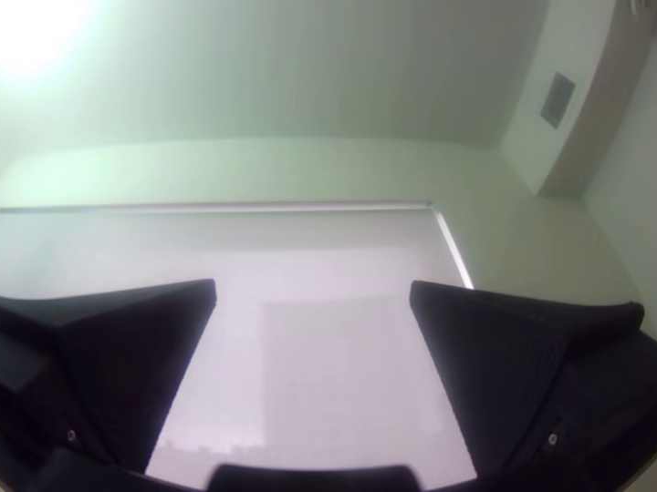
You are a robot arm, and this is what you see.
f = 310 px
I need the actual distance from the spot at (148,384) to the spot at (534,128), not the on-screen one. No need to be exact. Tell me briefly.
=> Straight line: 156 cm.
depth check: the spot at (369,97) vs the spot at (303,401), which is farther
Answer in a sentence.
=> The spot at (369,97) is more distant.
Distance between the spot at (267,74) and the spot at (369,97) please
No need to be exact. Tell me briefly.
=> 41 cm or so.
Which of the spot at (267,74) and the spot at (148,384) is at the front, depth-wise? Answer in a sentence.
=> That would be the spot at (148,384).
does the camera sit more than 60 cm from the spot at (534,128)
True or false?
=> true
Tell me how far into the scene the spot at (112,182) sits, measured from the camera. No need to be exact. Tell me briefly.
=> Somewhere near 99 cm.
What is the distance between the camera and the spot at (572,271)? No need to be exact. Answer in a sentence.
=> I'd say 95 cm.
Estimate, in the real 3D scene, the distance from the spot at (303,401) to the spot at (112,182). No need to be exact. Tell me briefly.
=> 103 cm or so.
